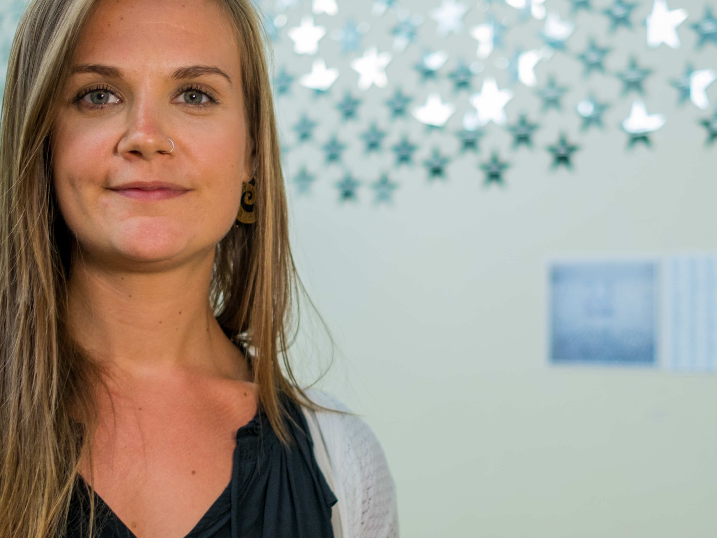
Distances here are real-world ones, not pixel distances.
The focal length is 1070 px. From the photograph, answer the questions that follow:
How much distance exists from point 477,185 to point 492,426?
74 centimetres

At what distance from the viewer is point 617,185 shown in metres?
3.01

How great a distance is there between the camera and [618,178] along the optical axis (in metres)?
3.01

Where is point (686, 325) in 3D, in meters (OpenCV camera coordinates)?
(0.90, 0.15, 2.87)

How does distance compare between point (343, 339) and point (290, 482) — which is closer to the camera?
point (290, 482)

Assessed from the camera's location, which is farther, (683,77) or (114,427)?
(683,77)

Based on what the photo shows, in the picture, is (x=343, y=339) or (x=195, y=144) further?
(x=343, y=339)

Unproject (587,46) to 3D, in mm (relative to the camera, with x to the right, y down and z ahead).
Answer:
(659, -640, 3053)

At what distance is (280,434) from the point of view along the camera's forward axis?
1.16 metres

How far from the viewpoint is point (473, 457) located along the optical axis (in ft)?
10.7

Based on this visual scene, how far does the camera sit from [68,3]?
107cm

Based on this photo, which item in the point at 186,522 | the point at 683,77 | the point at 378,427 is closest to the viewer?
the point at 186,522

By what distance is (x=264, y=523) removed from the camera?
1089 mm

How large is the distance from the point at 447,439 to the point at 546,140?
0.97 metres

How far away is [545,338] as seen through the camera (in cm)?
313

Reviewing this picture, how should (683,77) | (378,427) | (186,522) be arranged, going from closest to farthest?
(186,522), (683,77), (378,427)

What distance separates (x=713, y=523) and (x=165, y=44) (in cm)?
225

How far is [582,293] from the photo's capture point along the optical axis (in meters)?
3.06

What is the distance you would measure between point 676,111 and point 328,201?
1210 mm

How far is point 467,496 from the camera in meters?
3.26

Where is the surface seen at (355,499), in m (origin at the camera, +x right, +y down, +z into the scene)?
(0.00, 0.25, 1.16)

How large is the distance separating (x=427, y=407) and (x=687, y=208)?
40.7 inches

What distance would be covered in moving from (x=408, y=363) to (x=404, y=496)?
16.6 inches
